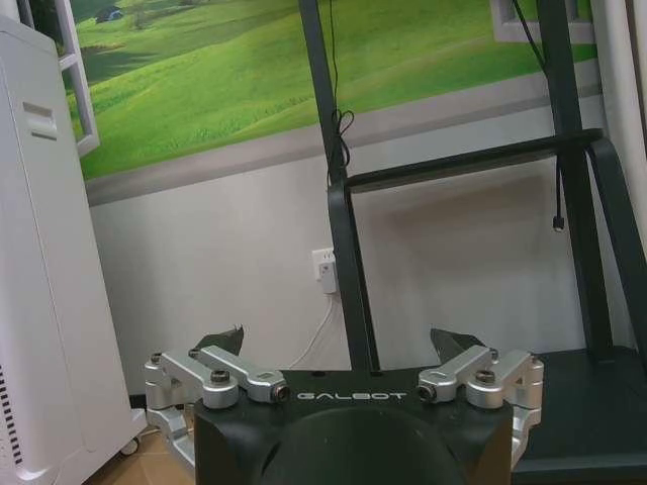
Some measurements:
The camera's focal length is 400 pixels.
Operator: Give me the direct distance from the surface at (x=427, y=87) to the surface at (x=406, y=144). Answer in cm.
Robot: 15.2 cm
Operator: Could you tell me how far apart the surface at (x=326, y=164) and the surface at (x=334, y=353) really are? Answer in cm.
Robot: 53.1 cm
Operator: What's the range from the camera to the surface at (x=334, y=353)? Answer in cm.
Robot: 112.4 cm
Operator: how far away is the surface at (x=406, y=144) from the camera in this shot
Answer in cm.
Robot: 103.1 cm
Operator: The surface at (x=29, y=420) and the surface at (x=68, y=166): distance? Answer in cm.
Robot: 55.1 cm
